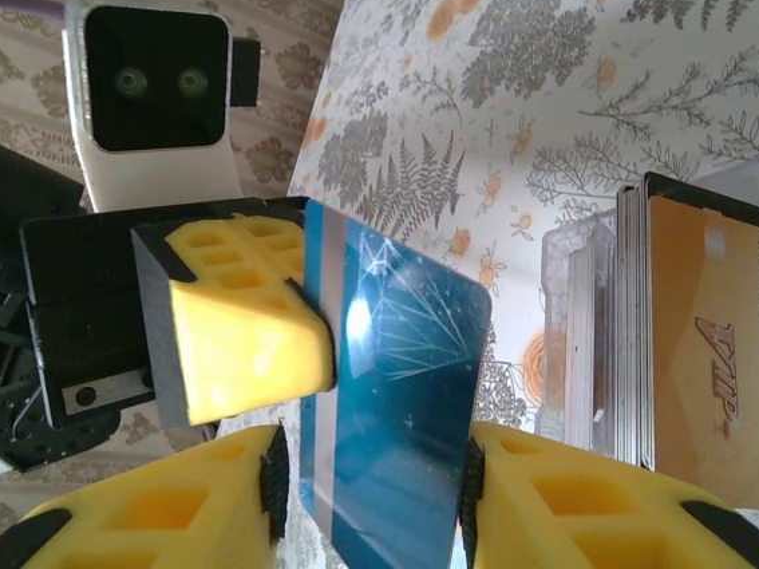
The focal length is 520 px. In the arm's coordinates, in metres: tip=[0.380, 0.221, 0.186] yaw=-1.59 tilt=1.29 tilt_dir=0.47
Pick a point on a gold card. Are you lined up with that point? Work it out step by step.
Gold card: at (710, 342)
Going straight down, the gripper lands at: (386, 448)
Offset right in the picture ≈ 0.015 m
Offset up in the picture ≈ 0.037 m
Picture right, in the arm's axes = (cos(yaw), sin(yaw)) = (cos(-1.59), sin(-1.59)) = (-0.019, -1.000)
Picture up, in the arm's axes = (-sin(yaw), cos(yaw)) = (1.000, -0.019)
Move = offset right · picture right + offset up · picture up = 0.015 · (-0.019, -1.000) + 0.037 · (1.000, -0.019) = (0.037, -0.016) m
Target = tip + move = (0.380, 0.221) + (0.037, -0.016) = (0.417, 0.205) m
Length of the move = √(0.037² + (-0.016)²) = 0.040 m
Lined up (within 0.02 m)? 0.040 ≥ 0.02, so no
